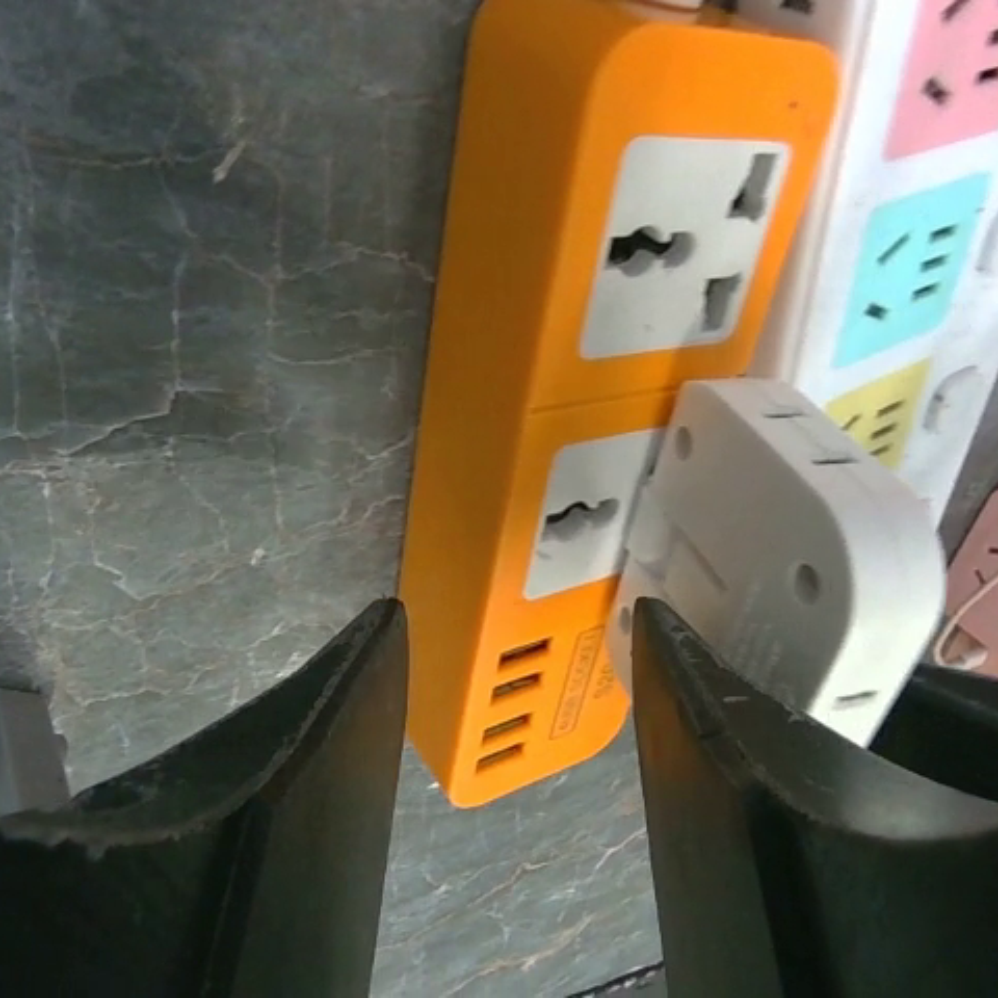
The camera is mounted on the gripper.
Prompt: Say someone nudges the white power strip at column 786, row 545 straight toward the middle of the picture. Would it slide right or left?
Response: Left

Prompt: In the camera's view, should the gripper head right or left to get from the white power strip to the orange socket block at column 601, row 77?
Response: Left

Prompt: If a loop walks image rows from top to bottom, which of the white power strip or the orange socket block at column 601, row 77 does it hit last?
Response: The white power strip

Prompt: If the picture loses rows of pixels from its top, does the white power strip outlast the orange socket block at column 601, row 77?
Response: Yes

